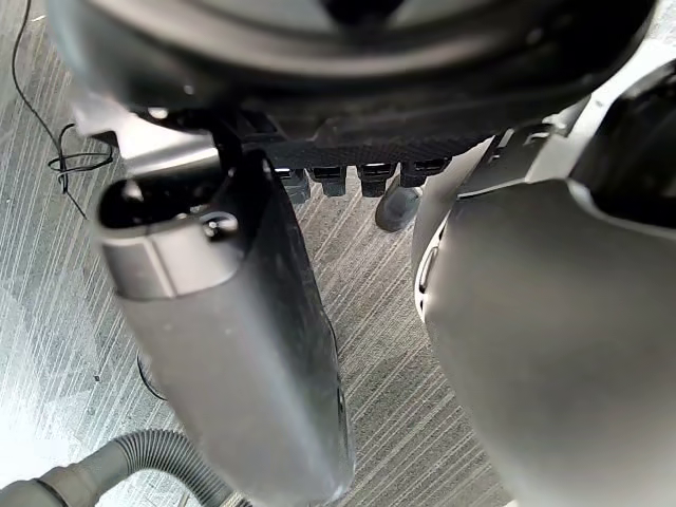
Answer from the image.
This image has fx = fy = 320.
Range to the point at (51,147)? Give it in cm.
Estimated at 78.2 centimetres.
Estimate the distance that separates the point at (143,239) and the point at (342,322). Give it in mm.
673 millimetres or so.
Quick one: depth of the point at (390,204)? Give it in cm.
Roughly 59.9 centimetres from the viewpoint.
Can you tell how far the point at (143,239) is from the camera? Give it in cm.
The depth is 4.2 centimetres.
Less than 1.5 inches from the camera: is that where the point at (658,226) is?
No.
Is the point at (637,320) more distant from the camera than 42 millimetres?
Yes.
